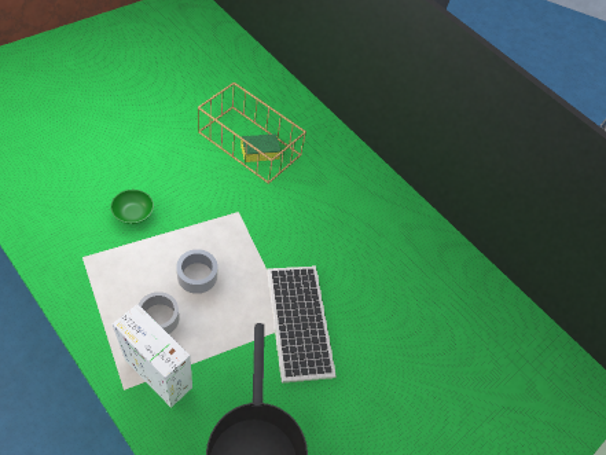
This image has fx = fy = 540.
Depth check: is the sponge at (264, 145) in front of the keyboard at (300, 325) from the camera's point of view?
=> no
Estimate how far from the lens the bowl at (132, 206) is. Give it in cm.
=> Somewhere near 145 centimeters.
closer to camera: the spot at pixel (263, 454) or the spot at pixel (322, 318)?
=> It looks like the spot at pixel (263, 454) is nearer.
